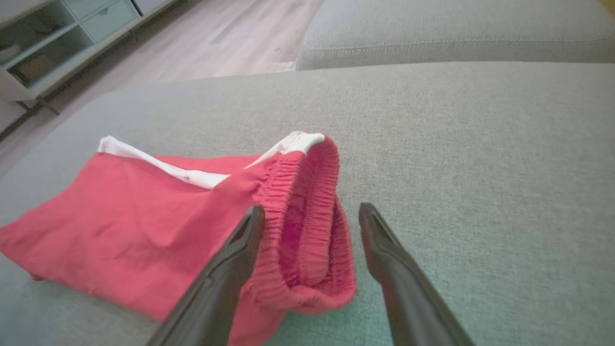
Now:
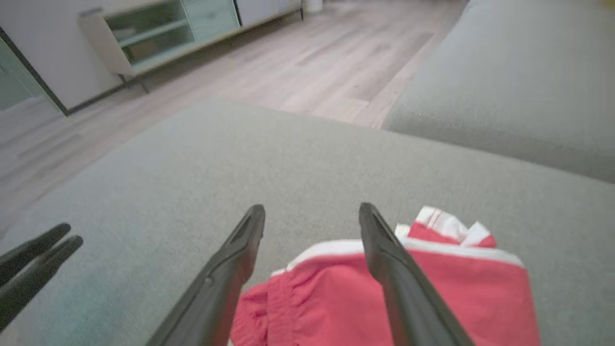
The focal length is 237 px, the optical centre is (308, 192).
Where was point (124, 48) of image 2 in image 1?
[11, 70]
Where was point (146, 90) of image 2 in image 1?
[55, 112]
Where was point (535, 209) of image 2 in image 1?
[419, 95]
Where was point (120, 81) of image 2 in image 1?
[22, 110]
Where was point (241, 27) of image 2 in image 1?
[142, 17]
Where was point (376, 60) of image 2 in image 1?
[293, 19]
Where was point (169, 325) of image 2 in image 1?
on the gripper
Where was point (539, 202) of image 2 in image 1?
[423, 89]
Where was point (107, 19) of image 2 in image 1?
out of view
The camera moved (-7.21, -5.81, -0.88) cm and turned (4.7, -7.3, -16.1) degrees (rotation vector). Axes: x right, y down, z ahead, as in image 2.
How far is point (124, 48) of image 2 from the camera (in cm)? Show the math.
Same point in image 1: (11, 70)
Lens distortion: too large to triangulate
Depth by eye: about 152.7 cm
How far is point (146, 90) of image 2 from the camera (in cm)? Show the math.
Same point in image 1: (55, 112)
Lens distortion: too large to triangulate
Depth by eye: about 165.8 cm
